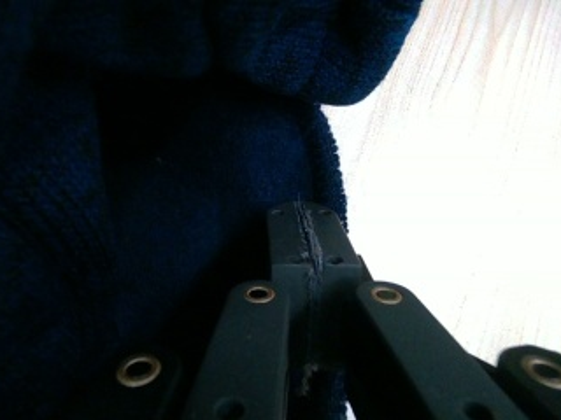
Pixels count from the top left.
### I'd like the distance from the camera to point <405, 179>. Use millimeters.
135

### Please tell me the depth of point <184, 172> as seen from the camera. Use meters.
0.093

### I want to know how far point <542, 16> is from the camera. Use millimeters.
172

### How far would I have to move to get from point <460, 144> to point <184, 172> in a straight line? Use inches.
4.1

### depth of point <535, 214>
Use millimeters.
142

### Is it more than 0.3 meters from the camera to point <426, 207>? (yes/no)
No.

